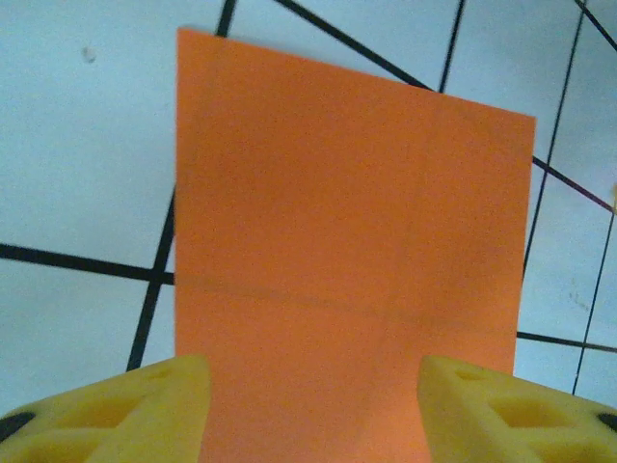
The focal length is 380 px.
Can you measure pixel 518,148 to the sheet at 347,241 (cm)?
12.4 cm
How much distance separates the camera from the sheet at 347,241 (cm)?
15.4 cm
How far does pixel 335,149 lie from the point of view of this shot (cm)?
14.7 cm
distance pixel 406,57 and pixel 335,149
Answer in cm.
5.4 cm
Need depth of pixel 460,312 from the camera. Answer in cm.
19.5 cm
